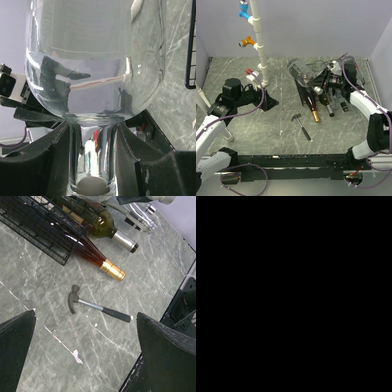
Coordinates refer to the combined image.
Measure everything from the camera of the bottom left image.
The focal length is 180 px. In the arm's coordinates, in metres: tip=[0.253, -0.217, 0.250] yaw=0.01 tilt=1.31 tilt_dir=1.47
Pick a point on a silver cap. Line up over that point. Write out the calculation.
Silver cap: pixel (122, 240)
Going straight down, the gripper lands at: (42, 346)
Error right in the image ≈ 0.157 m
Error up in the image ≈ 0.259 m
Image right, in the arm's axes = (cos(yaw), sin(yaw)) = (cos(0.01), sin(0.01)) = (1.000, 0.010)
Image up, in the arm's axes = (-sin(yaw), cos(yaw)) = (-0.010, 1.000)
Move = error right × image right + error up × image up = 0.157 × (1.000, 0.010) + 0.259 × (-0.010, 1.000) = (0.154, 0.261) m
Target = tip + move = (0.253, -0.217) + (0.154, 0.261) = (0.407, 0.044) m
Distance to move = √(0.154² + 0.261²) = 0.303 m
Lined up before moving (within 0.02 m)? 0.303 ≥ 0.02, so no
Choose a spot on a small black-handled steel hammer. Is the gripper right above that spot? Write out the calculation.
Small black-handled steel hammer: pixel (95, 307)
Going straight down, the gripper lands at: (42, 346)
Error right in the image ≈ 0.110 m
Error up in the image ≈ 0.094 m
Image right, in the arm's axes = (cos(yaw), sin(yaw)) = (cos(0.01), sin(0.01)) = (1.000, 0.010)
Image up, in the arm's axes = (-sin(yaw), cos(yaw)) = (-0.010, 1.000)
Move = error right × image right + error up × image up = 0.110 × (1.000, 0.010) + 0.094 × (-0.010, 1.000) = (0.109, 0.095) m
Target = tip + move = (0.253, -0.217) + (0.109, 0.095) = (0.362, -0.122) m
Distance to move = √(0.109² + 0.095²) = 0.145 m
Lined up (within 0.02 m)? 0.145 ≥ 0.02, so no
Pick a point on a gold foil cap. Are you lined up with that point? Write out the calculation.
Gold foil cap: pixel (112, 269)
Going straight down, the gripper lands at: (42, 346)
Error right in the image ≈ 0.134 m
Error up in the image ≈ 0.176 m
Image right, in the arm's axes = (cos(yaw), sin(yaw)) = (cos(0.01), sin(0.01)) = (1.000, 0.010)
Image up, in the arm's axes = (-sin(yaw), cos(yaw)) = (-0.010, 1.000)
Move = error right × image right + error up × image up = 0.134 × (1.000, 0.010) + 0.176 × (-0.010, 1.000) = (0.132, 0.177) m
Target = tip + move = (0.253, -0.217) + (0.132, 0.177) = (0.385, -0.040) m
Distance to move = √(0.132² + 0.177²) = 0.221 m
Lined up (within 0.02 m)? 0.221 ≥ 0.02, so no
